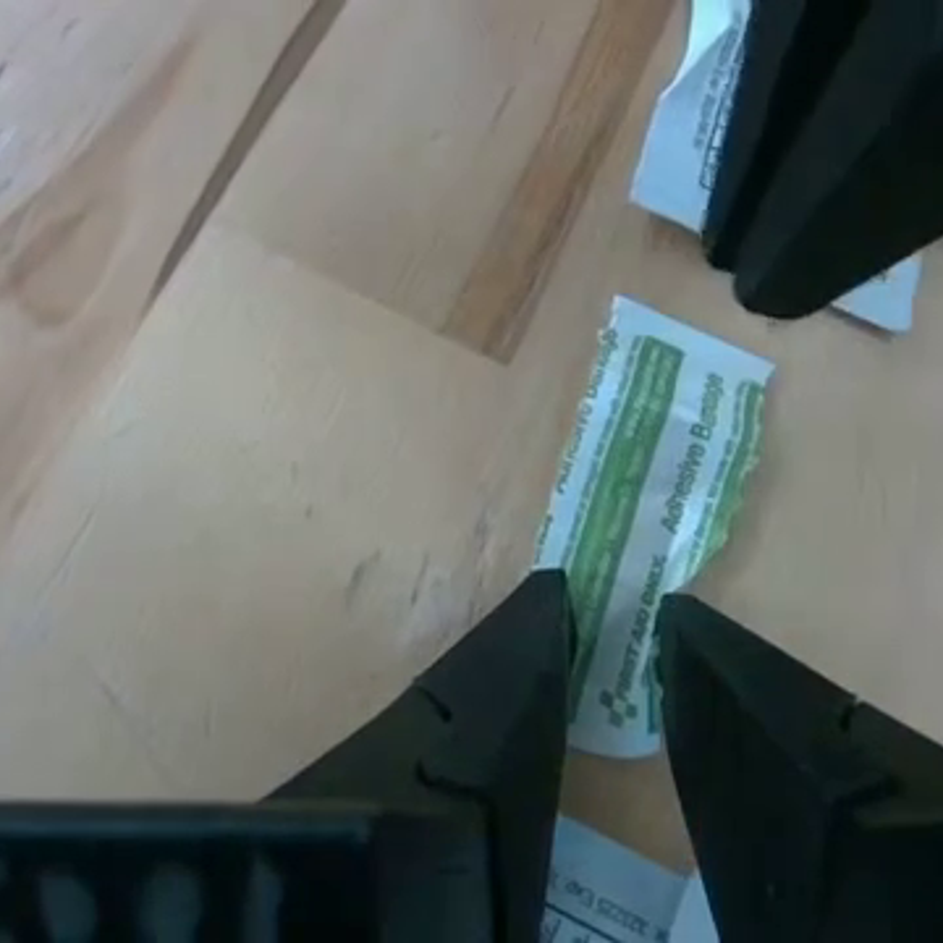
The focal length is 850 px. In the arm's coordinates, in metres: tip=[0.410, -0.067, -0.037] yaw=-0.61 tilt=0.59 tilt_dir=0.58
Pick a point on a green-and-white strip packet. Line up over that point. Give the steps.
Green-and-white strip packet: pixel (658, 485)
Where the gripper would land: (599, 626)
Error right in the image ≈ 0.008 m
Error up in the image ≈ 0.018 m
Image right, in the arm's axes = (cos(yaw), sin(yaw)) = (cos(-0.61), sin(-0.61)) = (0.820, -0.573)
Image up, in the arm's axes = (-sin(yaw), cos(yaw)) = (0.573, 0.820)
Move = error right · image right + error up · image up = 0.008 · (0.820, -0.573) + 0.018 · (0.573, 0.820) = (0.017, 0.010) m
Target = tip + move = (0.410, -0.067) + (0.017, 0.010) = (0.427, -0.057) m
Distance to move = √(0.017² + 0.010²) = 0.01972 m
Lined up to begin with (within 0.02 m)? 0.01972 < 0.02, so yes
